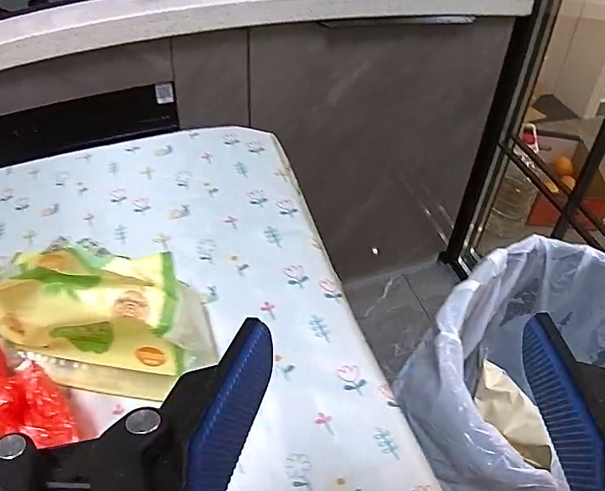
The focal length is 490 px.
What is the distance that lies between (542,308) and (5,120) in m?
0.794

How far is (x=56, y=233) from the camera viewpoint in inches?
16.53

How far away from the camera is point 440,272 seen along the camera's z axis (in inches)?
52.93

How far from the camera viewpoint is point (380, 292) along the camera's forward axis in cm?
130.6

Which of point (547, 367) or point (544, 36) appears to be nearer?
point (547, 367)

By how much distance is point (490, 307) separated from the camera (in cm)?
43.6

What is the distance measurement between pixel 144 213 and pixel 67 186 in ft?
0.337

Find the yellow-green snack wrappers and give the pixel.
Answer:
[106, 322]

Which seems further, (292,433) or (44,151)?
(44,151)

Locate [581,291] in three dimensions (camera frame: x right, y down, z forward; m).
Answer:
(0.275, 0.052, 0.433)

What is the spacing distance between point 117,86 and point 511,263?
0.610 m

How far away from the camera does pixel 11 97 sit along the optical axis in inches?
25.11

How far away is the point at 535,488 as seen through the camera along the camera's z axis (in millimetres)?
268

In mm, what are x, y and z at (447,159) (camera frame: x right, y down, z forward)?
(319, -189, 1042)

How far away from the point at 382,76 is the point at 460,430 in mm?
678

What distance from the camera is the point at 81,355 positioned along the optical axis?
1.027ft

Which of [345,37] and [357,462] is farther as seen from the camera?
[345,37]

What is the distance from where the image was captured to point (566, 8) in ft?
2.570
